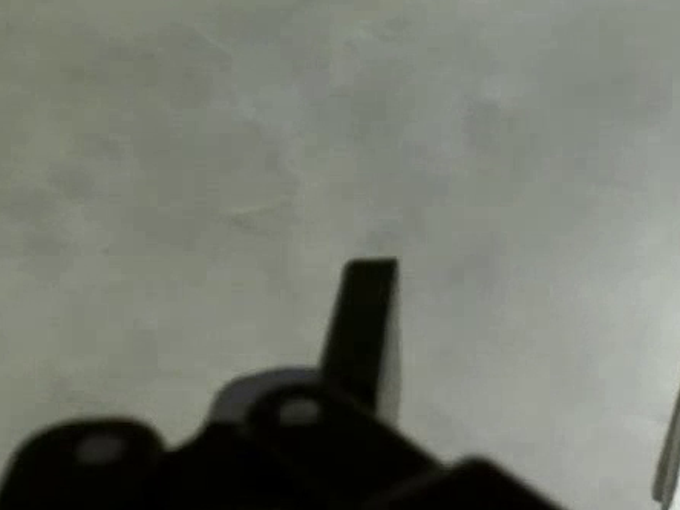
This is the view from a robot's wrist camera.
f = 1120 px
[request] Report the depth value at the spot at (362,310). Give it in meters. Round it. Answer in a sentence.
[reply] The depth of the spot at (362,310) is 0.14 meters.
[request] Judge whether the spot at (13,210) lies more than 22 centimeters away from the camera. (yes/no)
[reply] Yes.
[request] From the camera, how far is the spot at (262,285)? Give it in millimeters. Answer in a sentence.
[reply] The z-distance from the camera to the spot at (262,285) is 511 millimeters.
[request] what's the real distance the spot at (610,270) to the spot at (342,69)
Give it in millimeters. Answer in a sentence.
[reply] The 3D distance between the spot at (610,270) and the spot at (342,69) comes to 143 millimeters.
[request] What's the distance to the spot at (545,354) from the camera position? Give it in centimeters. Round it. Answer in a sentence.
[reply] In camera coordinates, the spot at (545,354) has a depth of 48 centimeters.
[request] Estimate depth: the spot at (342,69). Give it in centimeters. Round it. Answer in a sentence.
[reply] The estimated depth of the spot at (342,69) from the camera is 48 centimeters.
